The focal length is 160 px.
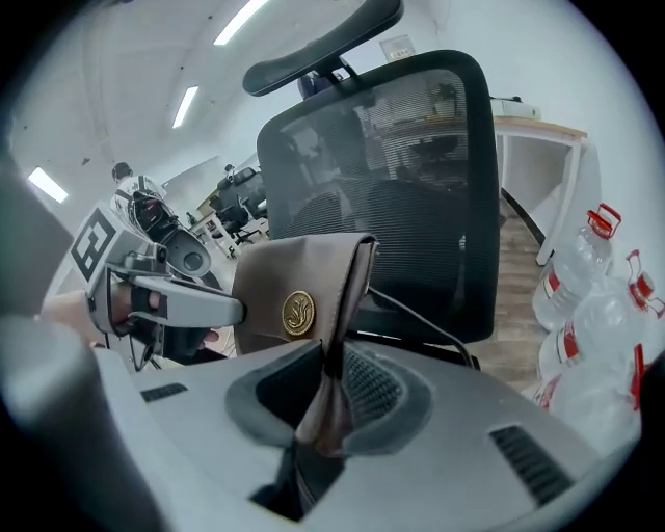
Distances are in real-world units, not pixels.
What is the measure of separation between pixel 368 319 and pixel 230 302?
257 millimetres

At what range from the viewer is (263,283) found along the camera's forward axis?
5.43 inches

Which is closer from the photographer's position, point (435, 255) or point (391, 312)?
point (435, 255)

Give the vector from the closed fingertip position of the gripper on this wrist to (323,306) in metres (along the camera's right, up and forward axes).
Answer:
(0.001, 0.024, 0.001)

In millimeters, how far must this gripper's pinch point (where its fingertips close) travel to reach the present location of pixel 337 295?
34

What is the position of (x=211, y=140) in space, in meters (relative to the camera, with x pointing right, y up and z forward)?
(-3.365, 3.456, 3.021)

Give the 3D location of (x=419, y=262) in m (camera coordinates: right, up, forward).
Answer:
(0.130, 0.003, 0.216)

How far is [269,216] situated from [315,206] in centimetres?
13.6

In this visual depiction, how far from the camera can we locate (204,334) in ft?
0.416

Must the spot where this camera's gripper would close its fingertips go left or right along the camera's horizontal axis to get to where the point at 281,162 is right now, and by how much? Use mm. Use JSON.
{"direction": "left", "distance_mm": 113}

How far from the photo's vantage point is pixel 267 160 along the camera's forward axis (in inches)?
13.37

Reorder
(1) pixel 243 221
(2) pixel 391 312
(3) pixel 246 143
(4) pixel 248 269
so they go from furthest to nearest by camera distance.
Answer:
(3) pixel 246 143 > (1) pixel 243 221 > (2) pixel 391 312 > (4) pixel 248 269

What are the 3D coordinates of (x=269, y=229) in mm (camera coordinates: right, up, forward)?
(-153, 87, 362)

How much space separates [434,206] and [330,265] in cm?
18.5

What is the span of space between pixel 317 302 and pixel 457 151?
0.879 ft

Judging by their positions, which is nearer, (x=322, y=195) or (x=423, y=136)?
(x=423, y=136)

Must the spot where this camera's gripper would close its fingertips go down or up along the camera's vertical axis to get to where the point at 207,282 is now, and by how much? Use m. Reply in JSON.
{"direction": "down", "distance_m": 0.119}

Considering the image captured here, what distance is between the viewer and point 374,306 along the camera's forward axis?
28.5cm

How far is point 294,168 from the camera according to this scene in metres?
0.304

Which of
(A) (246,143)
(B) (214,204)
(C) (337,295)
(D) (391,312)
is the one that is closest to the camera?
(C) (337,295)

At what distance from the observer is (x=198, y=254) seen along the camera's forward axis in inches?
43.58

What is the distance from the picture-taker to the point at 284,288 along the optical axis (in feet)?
0.421

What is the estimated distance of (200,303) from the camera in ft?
0.349

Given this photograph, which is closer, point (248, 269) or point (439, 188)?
point (248, 269)

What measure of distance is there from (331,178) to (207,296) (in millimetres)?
265

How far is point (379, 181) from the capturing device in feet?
0.741
